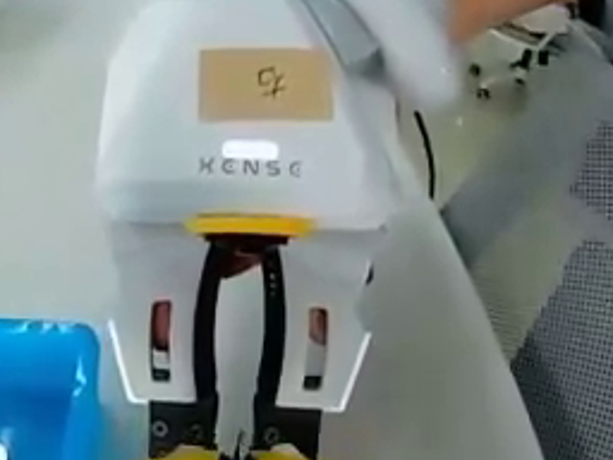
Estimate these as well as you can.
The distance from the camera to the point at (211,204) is 0.09 metres.
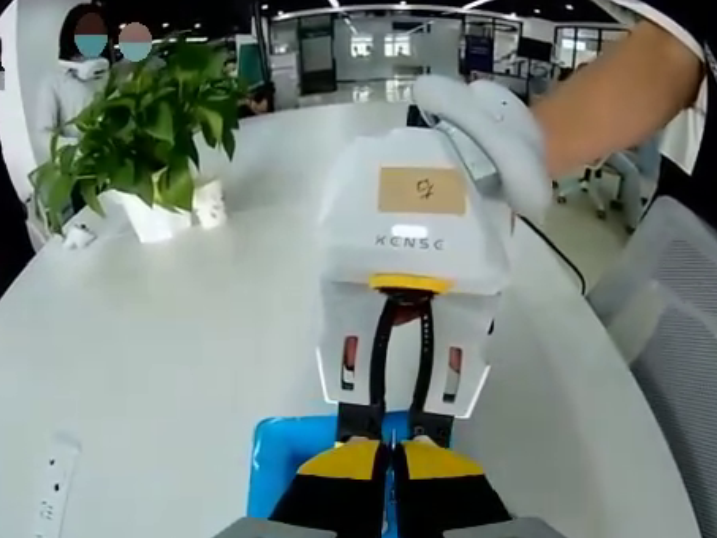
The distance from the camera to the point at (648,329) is 0.26 metres.
